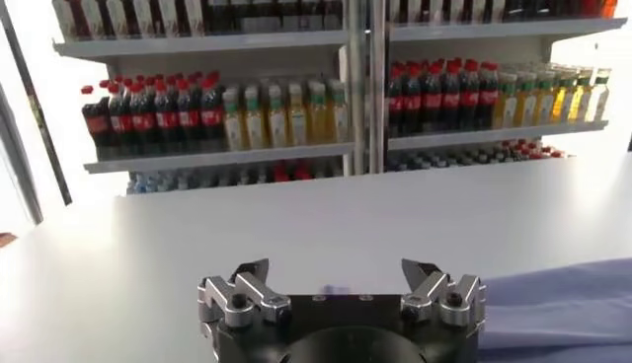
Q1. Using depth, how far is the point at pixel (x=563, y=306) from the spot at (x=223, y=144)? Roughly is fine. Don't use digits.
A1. One hundred one centimetres

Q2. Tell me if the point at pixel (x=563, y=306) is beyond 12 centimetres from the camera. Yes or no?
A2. Yes

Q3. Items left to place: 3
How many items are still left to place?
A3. 3 items

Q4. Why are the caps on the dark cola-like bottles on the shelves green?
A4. The caps on those dark bottles are red, not green.

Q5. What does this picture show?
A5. A black and silver gripper points over a white surface with purple cloth on the right, and shelves full of bottled drinks stand behind it.

